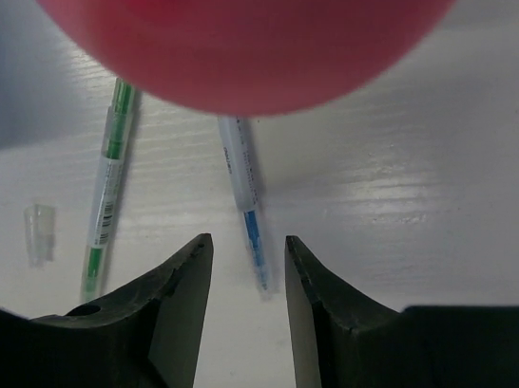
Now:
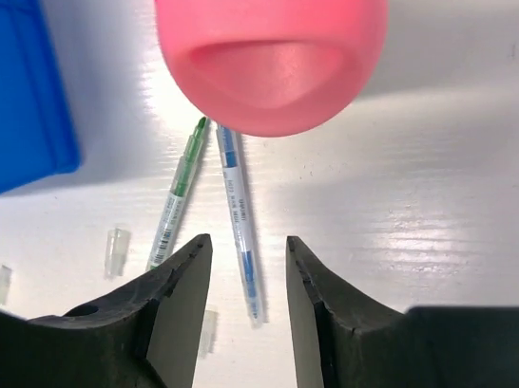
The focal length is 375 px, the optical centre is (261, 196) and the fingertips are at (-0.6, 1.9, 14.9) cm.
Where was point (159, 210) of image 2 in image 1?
[88, 177]
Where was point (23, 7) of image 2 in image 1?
out of view
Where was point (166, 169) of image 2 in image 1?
[88, 123]
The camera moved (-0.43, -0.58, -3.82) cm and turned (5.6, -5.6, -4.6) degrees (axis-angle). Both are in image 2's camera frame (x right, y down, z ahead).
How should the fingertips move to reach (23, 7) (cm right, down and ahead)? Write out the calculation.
Match in image 1: out of view, so can't triangulate
Depth by eye ≈ 18.0 cm
Right of the camera ≈ -11.6 cm
Down from the camera ≈ -9.3 cm
From the fingertips = (right, down, depth) - fingertips = (-11.6, -9.3, 18.0) - (-0.6, 1.9, 14.9) = (-11.0, -11.2, 3.1) cm
Would the fingertips close on that exact spot? no
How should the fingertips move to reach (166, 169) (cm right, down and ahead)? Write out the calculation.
Match in image 1: (88, 123)
Lens distortion: small
With the camera's turn undone = (88, 123) rotated by (-5.6, 5.6, 4.6) degrees = (137, 151)
Parallax in x = 137 - 166 = -29 px
Pixels from centre = 137 - 261 = -124 px
Depth = (focal length × move right - pixels from centre × move ahead) / parallax = (375 × (-0.43) - (-124) × (-3.82)) / (-29) = (-161.25 - 473.68) / (-29) = -634.93 / (-29) = 21.9 cm
Right of the camera = (x - centre x) × depth / focal length = (166 - 261) × 21.9 / 375 = -5.5 cm
Down from the camera = (y - centre y) × depth / focal length = (169 - 196) × 21.9 / 375 = -1.6 cm
From the fingertips = (right, down, depth) - fingertips = (-5.5, -1.6, 21.9) - (-0.6, 1.9, 14.9) = (-4.9, -3.5, 7.0) cm
Would the fingertips close on that exact spot? no
